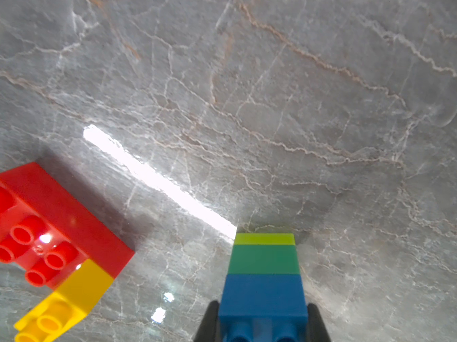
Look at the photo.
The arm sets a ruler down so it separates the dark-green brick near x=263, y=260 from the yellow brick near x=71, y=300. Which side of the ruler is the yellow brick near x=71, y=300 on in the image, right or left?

Left

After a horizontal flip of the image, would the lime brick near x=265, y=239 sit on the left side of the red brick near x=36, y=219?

Yes

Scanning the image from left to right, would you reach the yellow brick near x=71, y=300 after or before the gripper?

Before

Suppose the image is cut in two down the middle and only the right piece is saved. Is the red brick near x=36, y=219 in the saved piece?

No

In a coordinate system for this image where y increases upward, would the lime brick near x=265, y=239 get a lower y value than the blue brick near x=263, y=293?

No

